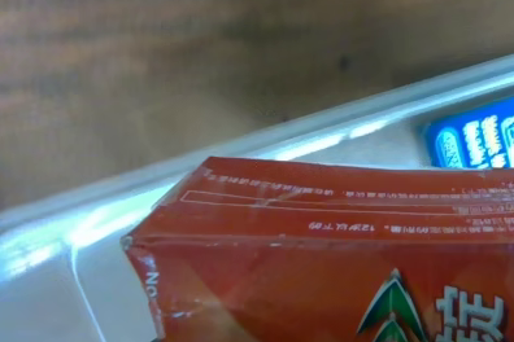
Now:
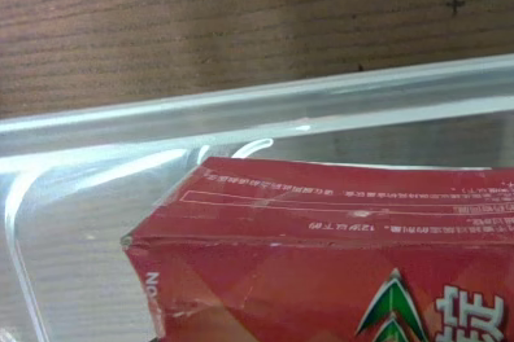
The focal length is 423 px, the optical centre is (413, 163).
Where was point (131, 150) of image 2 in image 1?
[112, 214]
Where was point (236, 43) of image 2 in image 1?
[186, 117]
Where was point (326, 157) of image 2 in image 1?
hidden
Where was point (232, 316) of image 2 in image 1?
on the gripper
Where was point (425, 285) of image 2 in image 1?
moved
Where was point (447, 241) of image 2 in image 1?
on the gripper
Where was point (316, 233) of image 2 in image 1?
on the gripper
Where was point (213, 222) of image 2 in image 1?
on the gripper
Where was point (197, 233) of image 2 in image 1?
on the gripper
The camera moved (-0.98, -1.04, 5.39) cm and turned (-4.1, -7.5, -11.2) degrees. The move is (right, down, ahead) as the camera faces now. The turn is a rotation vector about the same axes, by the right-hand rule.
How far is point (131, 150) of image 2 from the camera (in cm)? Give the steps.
In image 1: (112, 214)
Lens distortion: small
With the camera's turn undone = (112, 214) rotated by (4.1, 7.5, 11.2) degrees = (188, 131)
Shift in x = 188 − 131 = 57 px
Pixels from centre = 188 − 413 = -225 px
Depth = (focal length × move right − pixels from centre × move ahead) / shift = (423 × (-0.98) − (-225) × 5.39) / 57 = (-414.54 − (-1212.75)) / 57 = 798.21 / 57 = 14.0 cm
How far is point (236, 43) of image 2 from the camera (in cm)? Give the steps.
In image 1: (186, 117)
Lens distortion: small
With the camera's turn undone = (186, 117) rotated by (4.1, 7.5, 11.2) degrees = (265, 53)
Shift in x = 265 − 236 = 29 px
Pixels from centre = 265 − 413 = -148 px
Depth = (focal length × move right − pixels from centre × move ahead) / shift = (423 × (-0.98) − (-148) × 5.39) / 29 = (-414.54 − (-797.72)) / 29 = 383.18 / 29 = 13.2 cm
